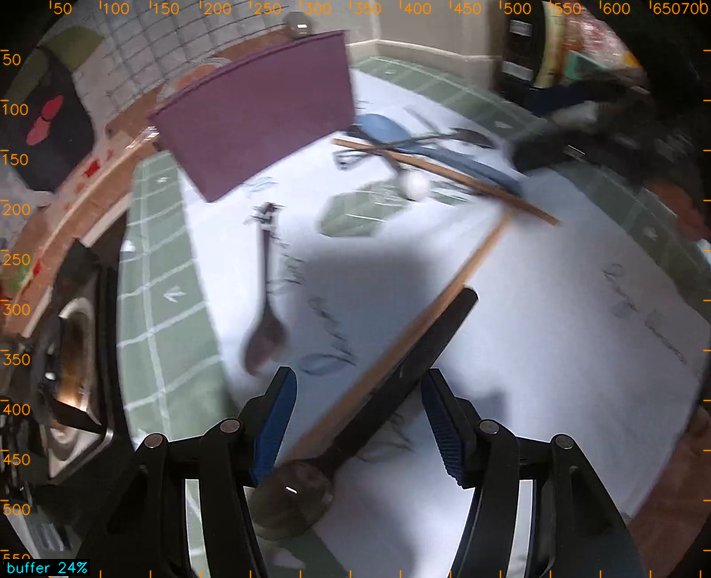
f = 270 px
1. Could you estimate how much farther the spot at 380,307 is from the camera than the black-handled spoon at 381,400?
Approximately 2.3 cm
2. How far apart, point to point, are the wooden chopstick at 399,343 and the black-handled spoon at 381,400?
Approximately 3.0 cm
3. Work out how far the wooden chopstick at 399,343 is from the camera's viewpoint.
Approximately 13.4 cm
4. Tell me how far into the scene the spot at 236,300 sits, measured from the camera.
Approximately 16.0 cm
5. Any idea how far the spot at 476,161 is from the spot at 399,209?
Approximately 9.3 cm
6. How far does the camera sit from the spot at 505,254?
Approximately 14.8 cm
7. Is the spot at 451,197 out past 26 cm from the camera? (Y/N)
N
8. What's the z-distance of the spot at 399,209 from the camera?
Approximately 17.7 cm
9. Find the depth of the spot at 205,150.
Approximately 17.1 cm
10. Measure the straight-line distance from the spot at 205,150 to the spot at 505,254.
Approximately 23.2 cm
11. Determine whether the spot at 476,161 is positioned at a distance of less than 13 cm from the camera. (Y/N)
N
